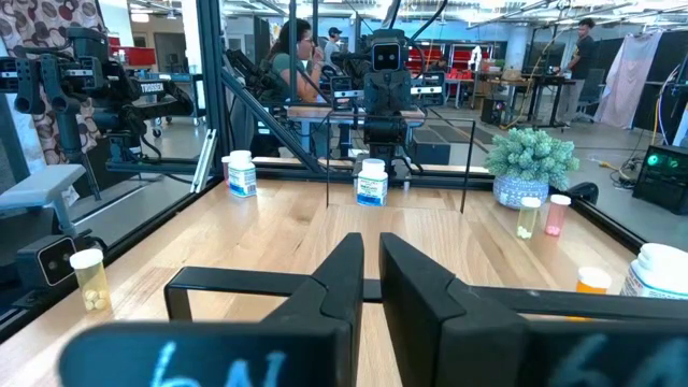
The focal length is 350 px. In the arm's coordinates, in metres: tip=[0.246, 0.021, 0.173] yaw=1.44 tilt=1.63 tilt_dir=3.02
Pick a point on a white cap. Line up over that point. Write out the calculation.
White cap: pixel (84, 258)
Spot straight below the gripper: below the picture
Error right in the picture: about -0.267 m
Error up in the picture: about 0.208 m
Picture right, in the arm's axes = (cos(yaw), sin(yaw)) = (cos(1.44), sin(1.44)) = (0.130, 0.991)
Picture up, in the arm's axes = (-sin(yaw), cos(yaw)) = (-0.991, 0.130)
Move = error right * picture right + error up * picture up = -0.267 * (0.130, 0.991) + 0.208 * (-0.991, 0.130) = (-0.241, -0.238) m
Target = tip + move = (0.246, 0.021) + (-0.241, -0.238) = (0.005, -0.217) m
Distance to move = sqrt((-0.241)^2 + (-0.238)^2) = 0.339 m
Already lined up (within 0.02 m)? 0.339 >= 0.02, so no
